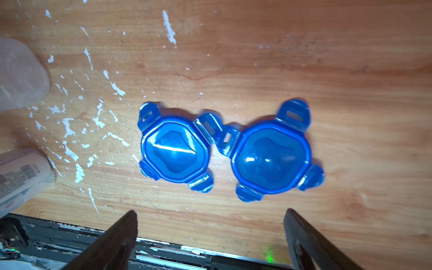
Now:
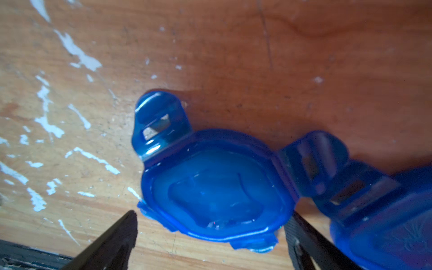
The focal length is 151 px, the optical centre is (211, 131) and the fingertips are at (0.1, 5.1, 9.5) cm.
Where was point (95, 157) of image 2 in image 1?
[117, 137]
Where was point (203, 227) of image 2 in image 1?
[171, 171]
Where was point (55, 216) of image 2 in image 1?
[87, 185]
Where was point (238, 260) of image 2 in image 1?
[196, 206]
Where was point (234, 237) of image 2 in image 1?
[188, 177]
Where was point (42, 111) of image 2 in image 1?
[97, 114]
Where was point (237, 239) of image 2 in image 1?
[190, 179]
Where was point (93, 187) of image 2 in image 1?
[114, 158]
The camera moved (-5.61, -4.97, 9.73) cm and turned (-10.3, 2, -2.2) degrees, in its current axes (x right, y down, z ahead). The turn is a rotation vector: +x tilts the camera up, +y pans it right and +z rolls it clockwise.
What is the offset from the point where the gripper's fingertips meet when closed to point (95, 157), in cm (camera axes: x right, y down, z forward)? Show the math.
Same point in image 1: (117, 137)
Lens distortion: small
Without the rotation = (117, 137) rotated by (10.3, -2, 2.2) degrees = (109, 106)
Shift in y = 106 - 157 = -51 px
Pixels from centre = 106 - 131 = -25 px
Depth = (focal length * move down - pixels from centre * move ahead) / shift = (151 * (-4.97) - (-25) * 9.73) / (-51) = (-750.47 - (-243.25)) / (-51) = -507.22 / (-51) = 9.9 cm
Right of the camera = (x - centre x) * depth / focal length = (95 - 211) * 9.9 / 151 = -7.6 cm
Down from the camera = (y - centre y) * depth / focal length = (157 - 131) * 9.9 / 151 = 1.7 cm
Offset = (right, down, depth) - fingertips = (-7.6, 1.7, 9.9) - (0.1, 5.1, 9.5) = (-7.7, -3.4, 0.4) cm
Between the fingers? no
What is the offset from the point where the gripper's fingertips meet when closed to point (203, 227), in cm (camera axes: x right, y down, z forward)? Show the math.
Same point in image 1: (171, 171)
Lens distortion: small
Without the rotation = (171, 171) rotated by (10.3, -2, 2.2) degrees = (166, 142)
Shift in y = 142 - 227 = -85 px
Pixels from centre = 142 - 131 = 11 px
Depth = (focal length * move down - pixels from centre * move ahead) / shift = (151 * (-4.97) - 11 * 9.73) / (-85) = (-750.47 - 107.03) / (-85) = -857.5 / (-85) = 10.1 cm
Right of the camera: about -0.5 cm
Down from the camera: about 6.0 cm
Offset = (right, down, depth) - fingertips = (-0.5, 6.0, 10.1) - (0.1, 5.1, 9.5) = (-0.6, 0.9, 0.6) cm
Between the fingers? maybe
